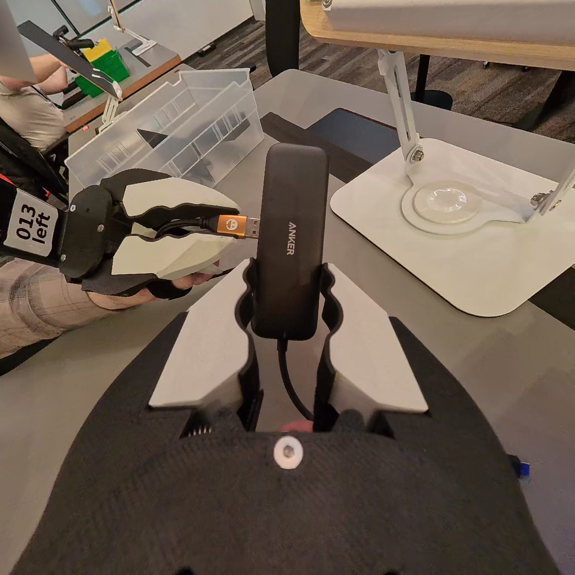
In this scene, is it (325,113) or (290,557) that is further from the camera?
(325,113)

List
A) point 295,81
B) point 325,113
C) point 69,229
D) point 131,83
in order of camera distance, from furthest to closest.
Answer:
point 131,83
point 295,81
point 325,113
point 69,229

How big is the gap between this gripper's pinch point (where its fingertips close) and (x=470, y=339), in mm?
166

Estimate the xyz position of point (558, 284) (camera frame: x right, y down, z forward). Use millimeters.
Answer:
(222, -2, 198)

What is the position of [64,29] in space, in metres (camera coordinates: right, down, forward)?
(-1.455, -1.682, 1.572)

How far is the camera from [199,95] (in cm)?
47.9

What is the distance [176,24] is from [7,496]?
539.8cm

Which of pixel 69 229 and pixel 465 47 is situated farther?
pixel 69 229

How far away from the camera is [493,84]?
1.521 meters

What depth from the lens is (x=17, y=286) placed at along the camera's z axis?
0.252 metres

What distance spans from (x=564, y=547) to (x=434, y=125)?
0.424 m

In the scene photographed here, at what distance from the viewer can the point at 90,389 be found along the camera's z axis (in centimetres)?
28.6

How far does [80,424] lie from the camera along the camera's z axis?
0.266m

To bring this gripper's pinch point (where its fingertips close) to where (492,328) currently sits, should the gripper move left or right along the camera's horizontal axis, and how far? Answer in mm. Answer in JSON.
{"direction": "right", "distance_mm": 167}

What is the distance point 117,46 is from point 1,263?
3.683 meters

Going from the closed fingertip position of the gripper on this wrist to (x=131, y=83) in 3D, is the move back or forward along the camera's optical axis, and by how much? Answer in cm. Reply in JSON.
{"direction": "forward", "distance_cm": 119.7}

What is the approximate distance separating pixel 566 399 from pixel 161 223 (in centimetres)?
30.8

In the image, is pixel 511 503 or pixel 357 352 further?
pixel 357 352

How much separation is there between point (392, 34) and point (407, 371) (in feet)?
0.687

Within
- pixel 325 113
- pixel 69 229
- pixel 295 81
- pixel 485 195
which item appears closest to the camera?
pixel 69 229

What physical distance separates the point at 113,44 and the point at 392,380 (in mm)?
5246

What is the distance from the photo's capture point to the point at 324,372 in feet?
0.248

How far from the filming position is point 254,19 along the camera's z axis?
402.1cm

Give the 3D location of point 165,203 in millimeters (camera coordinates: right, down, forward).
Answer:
(-80, -55, 159)

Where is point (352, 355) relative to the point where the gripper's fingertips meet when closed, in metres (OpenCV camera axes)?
(0.020, 0.036, -0.076)

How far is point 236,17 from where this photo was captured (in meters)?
3.832

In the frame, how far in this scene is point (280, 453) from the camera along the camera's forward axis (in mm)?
51
